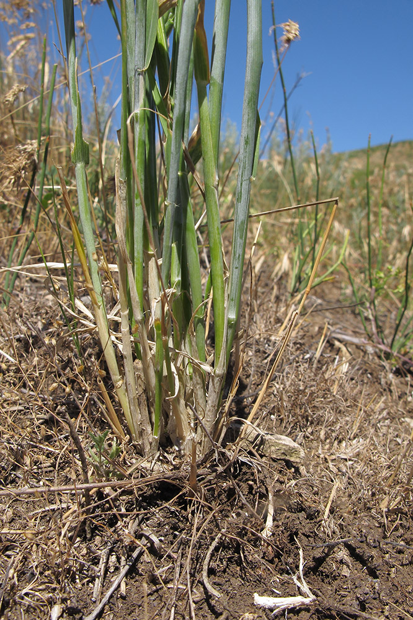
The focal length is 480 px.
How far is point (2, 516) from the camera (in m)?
0.32
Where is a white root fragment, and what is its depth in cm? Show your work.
Pixel: (288, 600)
Opposite edges: (265, 608), (306, 583)
Apparent size = sqrt((306 - 265)^2 + (608 - 583)^2) = 48 px
Physical size: about 3.0 cm
Depth = focal length * physical size / apparent size = 480 * 3.0 / 48 = 30.0 cm
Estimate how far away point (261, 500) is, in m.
0.34
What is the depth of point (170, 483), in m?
0.33
